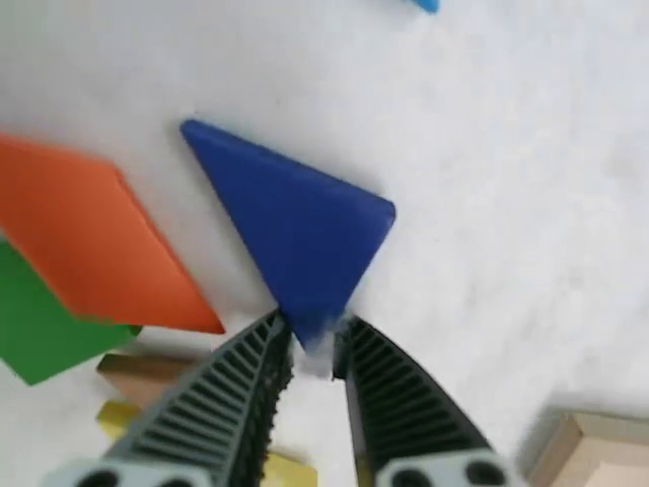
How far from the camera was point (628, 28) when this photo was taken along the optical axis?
8.3 centimetres

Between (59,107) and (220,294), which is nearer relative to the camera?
(59,107)

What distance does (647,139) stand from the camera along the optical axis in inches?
3.64

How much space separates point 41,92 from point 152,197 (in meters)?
0.029

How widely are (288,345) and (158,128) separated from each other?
56 mm

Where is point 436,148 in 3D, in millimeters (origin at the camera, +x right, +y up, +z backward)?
(23, 20, -94)

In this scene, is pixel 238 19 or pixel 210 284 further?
pixel 210 284

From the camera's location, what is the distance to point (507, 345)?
0.119m

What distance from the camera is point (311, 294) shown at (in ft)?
0.346

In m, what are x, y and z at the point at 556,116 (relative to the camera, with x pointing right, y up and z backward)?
(0.046, 0.025, -0.091)

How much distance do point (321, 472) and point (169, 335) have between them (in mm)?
67

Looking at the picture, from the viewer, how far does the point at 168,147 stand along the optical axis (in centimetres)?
9.5

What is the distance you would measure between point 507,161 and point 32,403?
0.472 ft

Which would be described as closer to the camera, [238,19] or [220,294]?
[238,19]

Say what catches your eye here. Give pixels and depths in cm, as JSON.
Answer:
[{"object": "blue triangle", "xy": [295, 224], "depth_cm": 9.6}]

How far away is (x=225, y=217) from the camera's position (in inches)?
4.05

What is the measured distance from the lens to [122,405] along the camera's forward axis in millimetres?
130

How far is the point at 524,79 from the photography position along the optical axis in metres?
0.088
